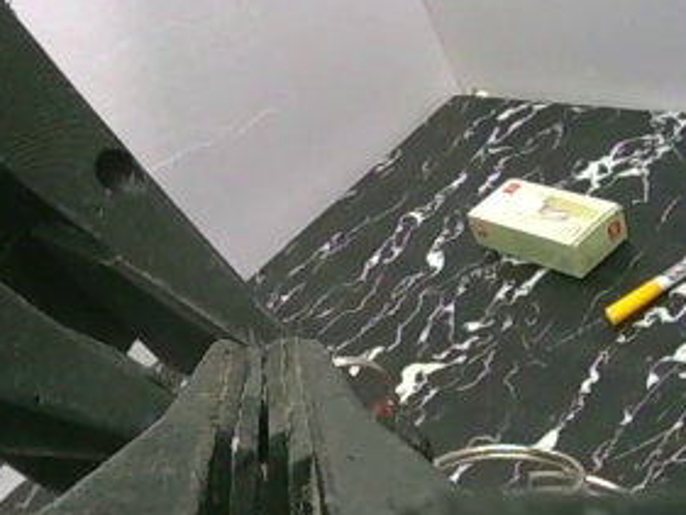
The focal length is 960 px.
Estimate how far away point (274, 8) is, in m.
0.919
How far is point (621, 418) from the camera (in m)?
0.585
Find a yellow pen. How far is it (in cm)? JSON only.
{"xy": [633, 301], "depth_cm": 65.0}
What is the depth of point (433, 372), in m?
0.693
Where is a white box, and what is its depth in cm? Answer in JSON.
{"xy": [557, 228], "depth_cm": 70.8}
